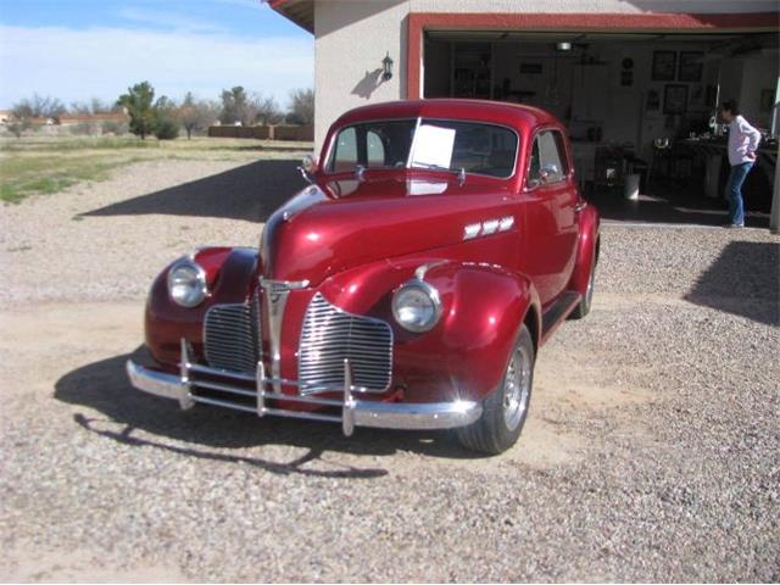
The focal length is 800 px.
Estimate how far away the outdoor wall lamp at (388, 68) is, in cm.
1086.7
